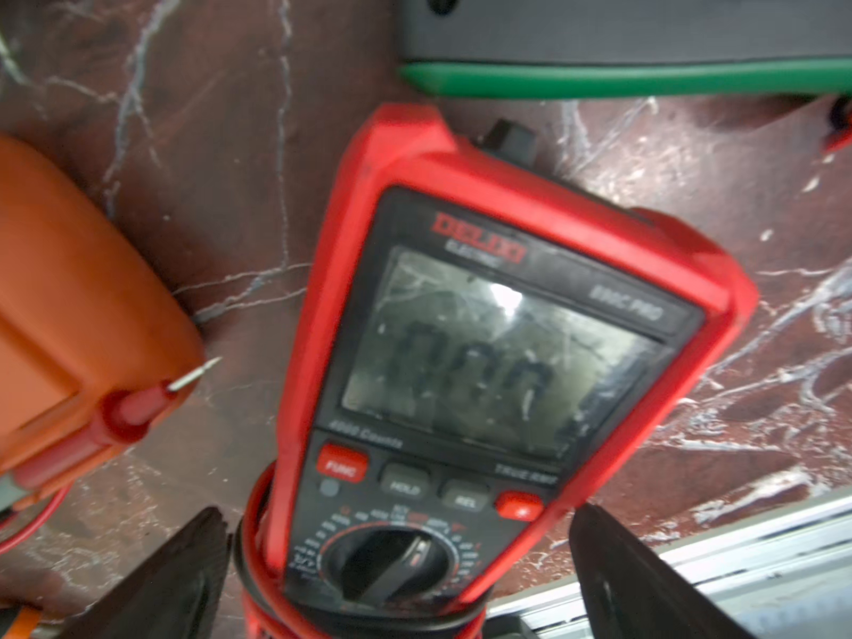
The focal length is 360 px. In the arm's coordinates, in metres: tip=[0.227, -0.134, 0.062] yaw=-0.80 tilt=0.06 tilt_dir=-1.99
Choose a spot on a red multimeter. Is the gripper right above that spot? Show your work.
Red multimeter: pixel (515, 316)
Where the gripper would land: (400, 520)
Gap right in the picture: about 0.020 m
Gap up in the picture: about 0.060 m
Picture right, in the arm's axes = (cos(yaw), sin(yaw)) = (cos(-0.80), sin(-0.80)) = (0.697, -0.717)
Picture up, in the arm's axes = (-sin(yaw), cos(yaw)) = (0.717, 0.697)
Move = gap right * picture right + gap up * picture up = 0.020 * (0.697, -0.717) + 0.060 * (0.717, 0.697) = (0.057, 0.027) m
New position = tip + move = (0.227, -0.134) + (0.057, 0.027) = (0.284, -0.107) m
Distance to move = sqrt(0.057^2 + 0.027^2) = 0.063 m
Lined up (within 0.02 m)? 0.063 >= 0.02, so no
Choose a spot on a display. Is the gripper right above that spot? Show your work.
Display: pixel (519, 400)
Where the gripper would land: (400, 520)
Gap right in the picture: about 0.024 m
Gap up in the picture: about 0.042 m
Picture right, in the arm's axes = (cos(yaw), sin(yaw)) = (cos(-0.80), sin(-0.80)) = (0.697, -0.717)
Picture up, in the arm's axes = (-sin(yaw), cos(yaw)) = (0.717, 0.697)
Move = gap right * picture right + gap up * picture up = 0.024 * (0.697, -0.717) + 0.042 * (0.717, 0.697) = (0.047, 0.012) m
New position = tip + move = (0.227, -0.134) + (0.047, 0.012) = (0.274, -0.122) m
Distance to move = sqrt(0.047^2 + 0.012^2) = 0.049 m
Lined up (within 0.02 m)? 0.049 >= 0.02, so no
